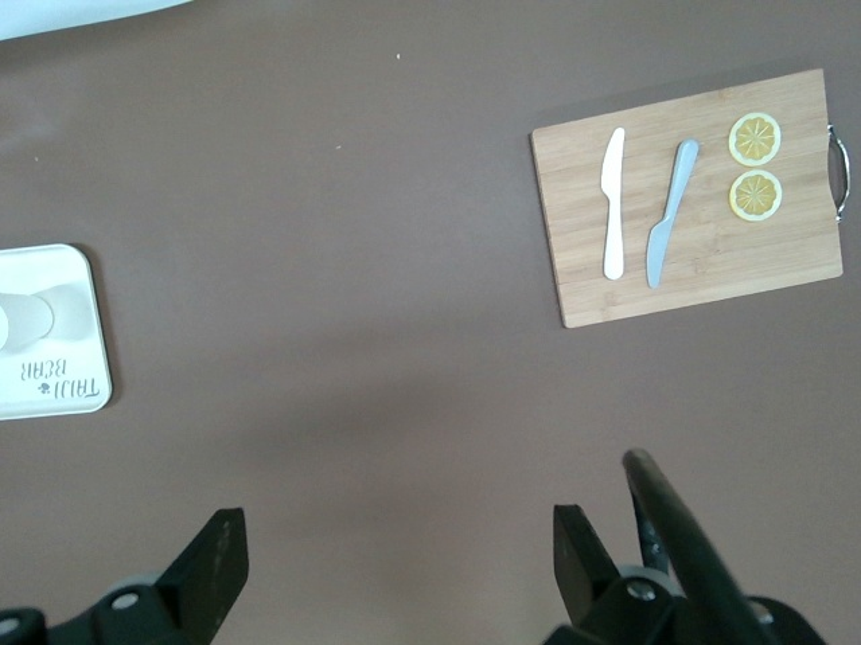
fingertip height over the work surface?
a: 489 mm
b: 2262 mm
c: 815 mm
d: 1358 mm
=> a
